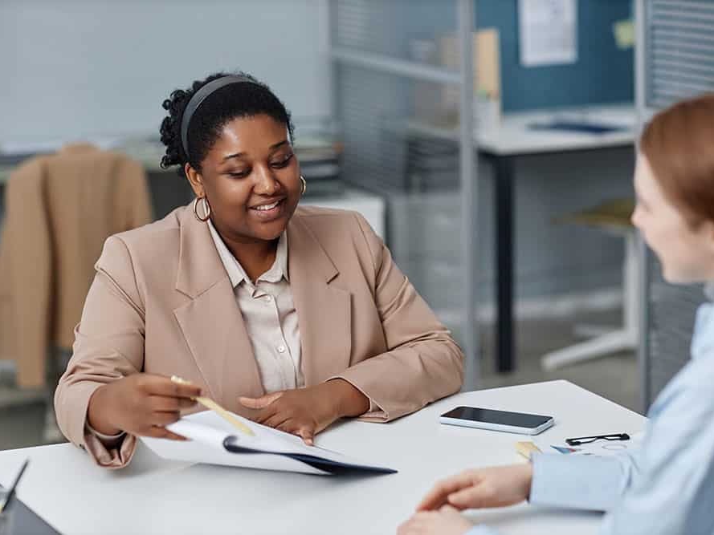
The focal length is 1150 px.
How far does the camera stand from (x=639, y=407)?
3.16 meters

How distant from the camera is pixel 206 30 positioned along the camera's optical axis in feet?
13.6

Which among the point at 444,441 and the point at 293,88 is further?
the point at 293,88

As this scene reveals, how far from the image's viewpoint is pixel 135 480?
1415mm

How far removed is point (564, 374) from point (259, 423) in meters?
2.58

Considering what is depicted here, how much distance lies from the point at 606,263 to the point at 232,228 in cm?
341

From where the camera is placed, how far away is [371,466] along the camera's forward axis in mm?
1388

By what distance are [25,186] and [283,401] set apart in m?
1.84

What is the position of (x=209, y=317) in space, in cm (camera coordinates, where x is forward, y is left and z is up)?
(165, 21, -7)

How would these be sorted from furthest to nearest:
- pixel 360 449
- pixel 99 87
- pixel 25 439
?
pixel 99 87 → pixel 25 439 → pixel 360 449

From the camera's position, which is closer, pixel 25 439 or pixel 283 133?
pixel 283 133

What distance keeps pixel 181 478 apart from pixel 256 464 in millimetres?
109

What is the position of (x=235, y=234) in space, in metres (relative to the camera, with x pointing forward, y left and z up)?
(1.69, 0.18, 0.05)

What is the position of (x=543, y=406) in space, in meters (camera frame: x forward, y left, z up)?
(1.65, -0.27, -0.20)

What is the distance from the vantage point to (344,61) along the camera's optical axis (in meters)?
4.23

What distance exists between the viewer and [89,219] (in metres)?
3.19

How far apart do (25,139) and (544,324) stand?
6.91 ft

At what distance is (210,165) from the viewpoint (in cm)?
163

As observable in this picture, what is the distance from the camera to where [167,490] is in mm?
1380

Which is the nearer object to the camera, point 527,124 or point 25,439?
point 25,439

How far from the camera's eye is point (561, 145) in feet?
12.7

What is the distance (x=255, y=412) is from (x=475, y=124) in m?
2.71

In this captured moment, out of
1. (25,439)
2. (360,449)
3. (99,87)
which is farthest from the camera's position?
(99,87)
